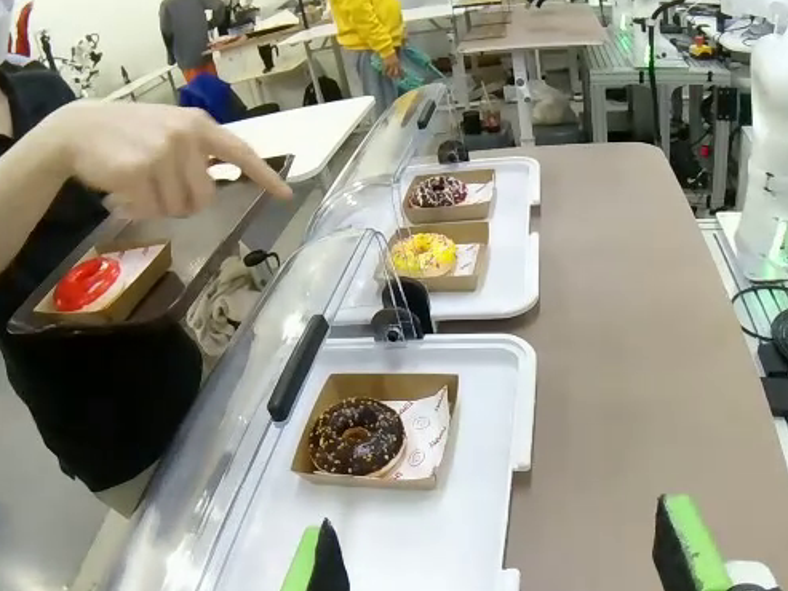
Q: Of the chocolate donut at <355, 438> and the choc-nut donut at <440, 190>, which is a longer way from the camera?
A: It would be the choc-nut donut.
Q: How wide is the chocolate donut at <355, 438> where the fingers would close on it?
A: Something like 3.6 inches.
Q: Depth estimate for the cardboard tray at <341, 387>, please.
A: I'd estimate 23.9 inches.
